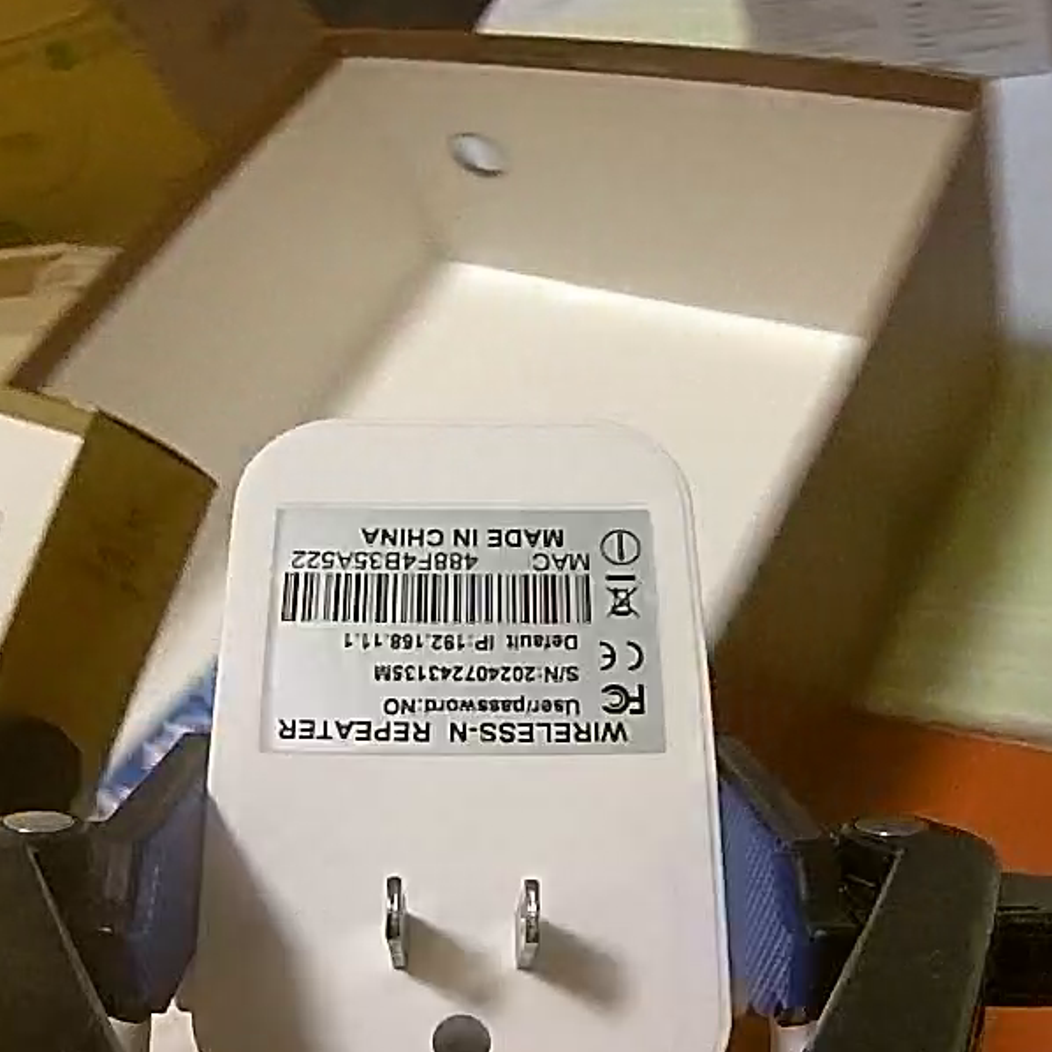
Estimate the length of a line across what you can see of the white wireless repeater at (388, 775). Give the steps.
Actual span ≈ 5.1 cm
Endpoints: (208, 773), (716, 780)
Span in pixels = √((716 − 208)² + (780 − 773)²) = 508 px
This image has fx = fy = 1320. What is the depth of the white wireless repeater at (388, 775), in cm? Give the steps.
Depth = focal length × actual span / span in pixels = 1320 × 5.1 / 508 = 13.3 cm
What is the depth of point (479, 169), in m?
0.49
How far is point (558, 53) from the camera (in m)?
0.42
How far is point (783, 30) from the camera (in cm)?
51.8
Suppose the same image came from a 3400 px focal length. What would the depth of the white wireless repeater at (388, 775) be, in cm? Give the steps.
Depth = focal length × actual span / span in pixels = 3400 × 5.1 / 508 = 34.1 cm
